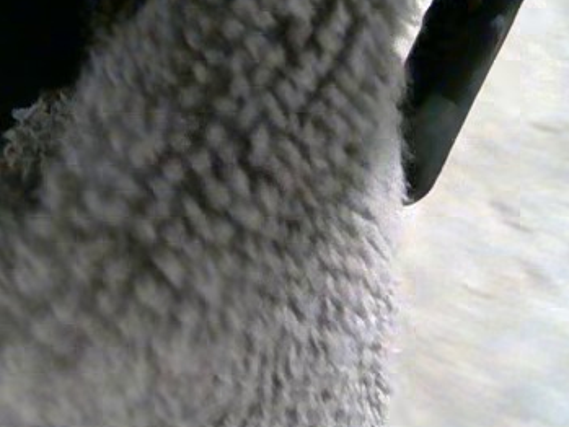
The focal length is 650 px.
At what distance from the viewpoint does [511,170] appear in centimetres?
72.3

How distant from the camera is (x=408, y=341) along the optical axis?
2.000 ft

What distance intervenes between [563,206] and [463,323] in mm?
193

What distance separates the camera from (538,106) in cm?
76.7

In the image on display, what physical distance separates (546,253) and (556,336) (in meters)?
0.086

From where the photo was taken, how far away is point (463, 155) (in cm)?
71.1

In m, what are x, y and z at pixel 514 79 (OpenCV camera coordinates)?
(0.263, -0.156, 0.772)

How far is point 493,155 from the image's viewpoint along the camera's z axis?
72.2cm

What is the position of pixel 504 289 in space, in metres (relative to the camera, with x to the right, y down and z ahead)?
(0.213, 0.074, 0.665)

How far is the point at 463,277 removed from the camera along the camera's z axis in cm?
65.4

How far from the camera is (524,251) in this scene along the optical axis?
2.259 ft

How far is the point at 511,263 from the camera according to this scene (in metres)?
0.678

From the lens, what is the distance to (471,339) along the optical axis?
631 mm

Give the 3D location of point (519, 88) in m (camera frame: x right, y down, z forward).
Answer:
(0.267, -0.144, 0.769)

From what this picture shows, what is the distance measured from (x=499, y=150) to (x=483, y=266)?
0.140m
